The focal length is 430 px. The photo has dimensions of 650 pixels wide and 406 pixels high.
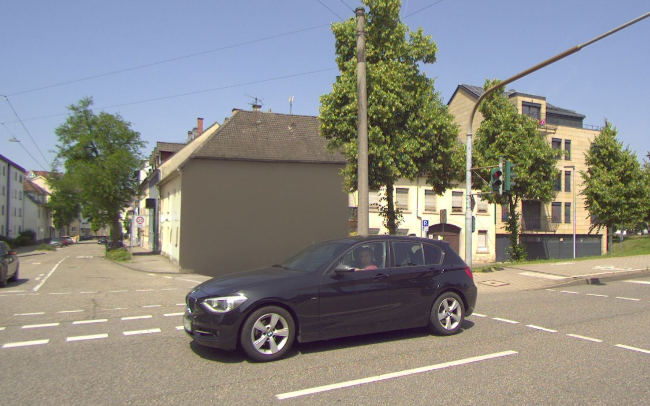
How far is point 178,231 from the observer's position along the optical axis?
105 ft

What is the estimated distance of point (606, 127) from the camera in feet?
79.7

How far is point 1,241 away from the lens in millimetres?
59964

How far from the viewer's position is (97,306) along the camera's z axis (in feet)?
32.9

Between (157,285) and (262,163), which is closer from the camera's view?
(157,285)

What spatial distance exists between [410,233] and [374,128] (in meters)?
16.4

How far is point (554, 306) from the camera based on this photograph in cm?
828

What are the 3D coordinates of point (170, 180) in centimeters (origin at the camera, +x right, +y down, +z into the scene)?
(-1249, -171, 3639)

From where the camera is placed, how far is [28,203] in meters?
79.9

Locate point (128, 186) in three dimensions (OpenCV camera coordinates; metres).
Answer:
(-18.92, -1.51, 43.39)

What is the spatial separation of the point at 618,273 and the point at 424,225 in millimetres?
17056

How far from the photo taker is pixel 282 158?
1120 inches

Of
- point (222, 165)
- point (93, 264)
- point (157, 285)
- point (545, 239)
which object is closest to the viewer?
point (157, 285)

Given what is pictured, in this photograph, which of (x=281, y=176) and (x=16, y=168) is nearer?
(x=281, y=176)

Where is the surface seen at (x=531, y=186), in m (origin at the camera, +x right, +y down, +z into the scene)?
(9.94, -0.79, 20.38)

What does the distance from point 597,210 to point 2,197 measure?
7602cm

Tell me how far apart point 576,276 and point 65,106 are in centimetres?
4195

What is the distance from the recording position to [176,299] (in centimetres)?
1093

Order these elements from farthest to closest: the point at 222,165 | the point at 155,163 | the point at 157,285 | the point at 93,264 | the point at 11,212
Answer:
the point at 11,212, the point at 155,163, the point at 93,264, the point at 222,165, the point at 157,285

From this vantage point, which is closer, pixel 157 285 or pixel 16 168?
pixel 157 285

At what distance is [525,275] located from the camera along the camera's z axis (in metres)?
12.6

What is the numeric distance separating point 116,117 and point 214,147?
1789 cm

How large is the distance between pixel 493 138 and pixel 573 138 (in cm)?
2131
